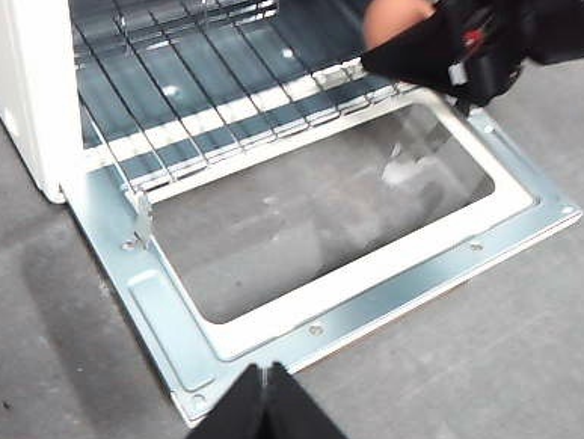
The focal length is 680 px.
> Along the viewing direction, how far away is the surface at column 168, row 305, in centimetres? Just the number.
36.9
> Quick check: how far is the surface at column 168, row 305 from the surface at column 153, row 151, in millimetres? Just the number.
104
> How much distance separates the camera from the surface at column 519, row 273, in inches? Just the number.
18.8
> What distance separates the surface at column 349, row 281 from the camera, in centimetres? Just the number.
39.6
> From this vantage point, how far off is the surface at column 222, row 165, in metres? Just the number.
0.458
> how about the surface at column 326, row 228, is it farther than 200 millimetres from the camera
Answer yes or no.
yes
